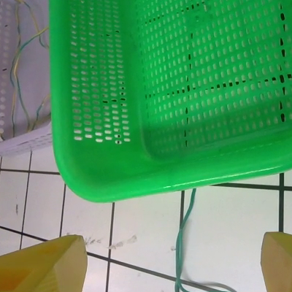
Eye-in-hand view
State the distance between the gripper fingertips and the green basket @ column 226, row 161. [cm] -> I estimate 9.6 cm.
